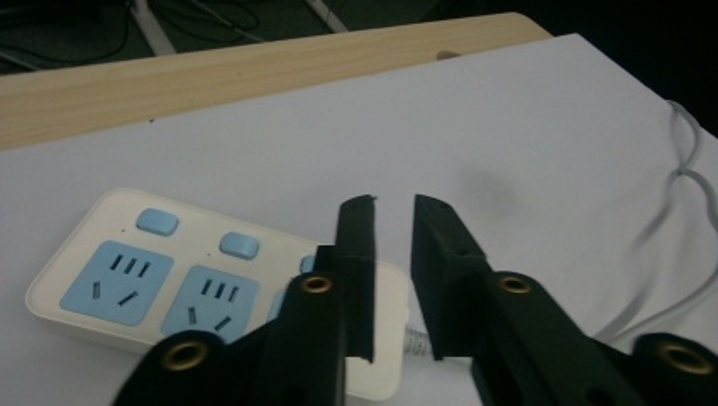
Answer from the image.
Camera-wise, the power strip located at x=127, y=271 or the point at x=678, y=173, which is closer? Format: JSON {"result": "power strip located at x=127, y=271"}
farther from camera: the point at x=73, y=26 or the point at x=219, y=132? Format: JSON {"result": "point at x=73, y=26"}
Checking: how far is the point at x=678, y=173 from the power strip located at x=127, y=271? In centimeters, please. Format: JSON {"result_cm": 50.8}
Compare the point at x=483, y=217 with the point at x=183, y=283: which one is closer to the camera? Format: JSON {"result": "point at x=183, y=283"}
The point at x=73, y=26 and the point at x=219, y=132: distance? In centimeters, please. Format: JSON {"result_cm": 145.9}
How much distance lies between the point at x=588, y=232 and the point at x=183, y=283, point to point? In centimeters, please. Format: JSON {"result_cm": 30.6}
